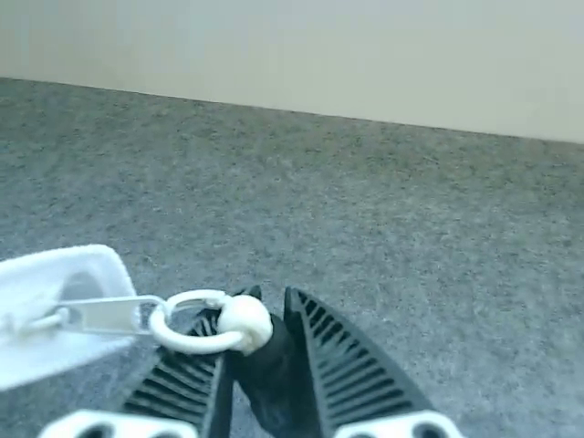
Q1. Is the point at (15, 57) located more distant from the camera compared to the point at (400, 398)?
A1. Yes

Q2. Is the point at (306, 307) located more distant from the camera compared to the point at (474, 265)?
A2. No

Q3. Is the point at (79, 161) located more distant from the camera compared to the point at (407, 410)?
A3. Yes

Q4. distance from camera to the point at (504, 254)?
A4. 28.6 centimeters

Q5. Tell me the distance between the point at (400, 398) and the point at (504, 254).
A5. 23.5 centimeters

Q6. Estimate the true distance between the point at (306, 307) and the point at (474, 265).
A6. 20.1 centimeters

